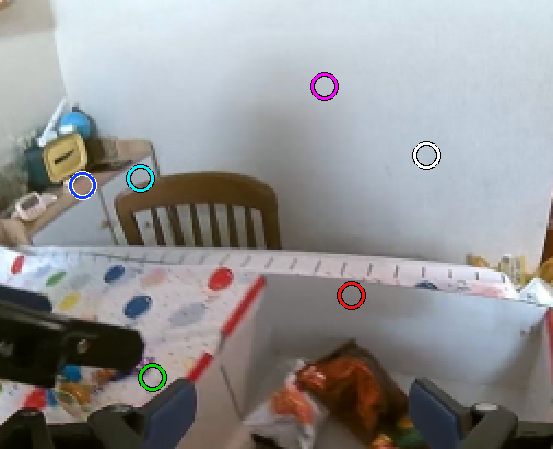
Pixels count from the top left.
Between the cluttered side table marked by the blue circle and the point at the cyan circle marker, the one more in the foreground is the cluttered side table marked by the blue circle.
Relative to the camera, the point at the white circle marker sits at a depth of 111.6 cm.
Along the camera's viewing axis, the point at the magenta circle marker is 112.0 cm out.
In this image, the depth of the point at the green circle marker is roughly 43.5 cm.
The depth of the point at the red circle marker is 37.4 cm.
